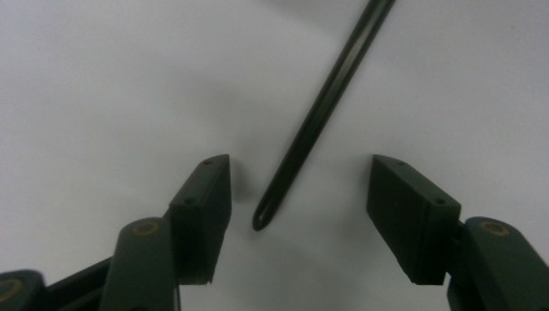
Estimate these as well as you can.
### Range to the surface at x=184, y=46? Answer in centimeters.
11.1

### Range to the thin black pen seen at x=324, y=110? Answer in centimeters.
10.9

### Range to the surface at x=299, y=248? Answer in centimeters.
12.6

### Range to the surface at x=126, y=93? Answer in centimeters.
11.6

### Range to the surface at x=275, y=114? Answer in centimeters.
11.4

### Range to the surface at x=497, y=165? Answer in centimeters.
11.2

